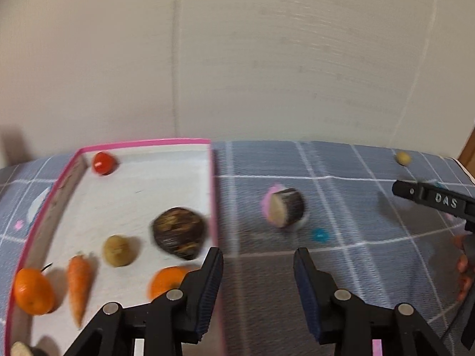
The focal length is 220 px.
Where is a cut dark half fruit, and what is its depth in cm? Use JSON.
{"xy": [285, 207], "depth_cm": 19.1}
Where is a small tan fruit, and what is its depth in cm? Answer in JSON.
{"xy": [118, 249], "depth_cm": 14.2}
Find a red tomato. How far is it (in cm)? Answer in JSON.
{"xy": [103, 162], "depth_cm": 21.6}
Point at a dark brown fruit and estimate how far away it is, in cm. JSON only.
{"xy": [179, 233], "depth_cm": 16.0}
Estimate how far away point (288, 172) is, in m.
0.27
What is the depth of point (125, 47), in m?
0.19
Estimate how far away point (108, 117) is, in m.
0.25
